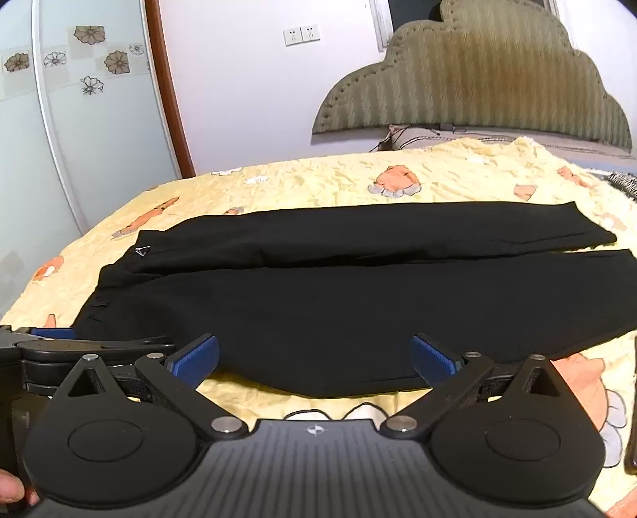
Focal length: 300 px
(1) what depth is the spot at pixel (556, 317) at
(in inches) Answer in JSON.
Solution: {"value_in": 8.4}
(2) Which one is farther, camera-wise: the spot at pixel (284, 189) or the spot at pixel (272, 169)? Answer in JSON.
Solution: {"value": "spot at pixel (272, 169)"}
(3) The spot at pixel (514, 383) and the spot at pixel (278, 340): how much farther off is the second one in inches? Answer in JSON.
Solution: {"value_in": 7.5}
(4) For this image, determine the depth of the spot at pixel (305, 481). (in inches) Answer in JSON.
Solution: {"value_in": 1.6}
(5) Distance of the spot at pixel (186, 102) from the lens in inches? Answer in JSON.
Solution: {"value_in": 53.6}
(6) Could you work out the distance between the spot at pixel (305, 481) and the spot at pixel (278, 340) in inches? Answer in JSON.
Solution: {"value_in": 8.6}
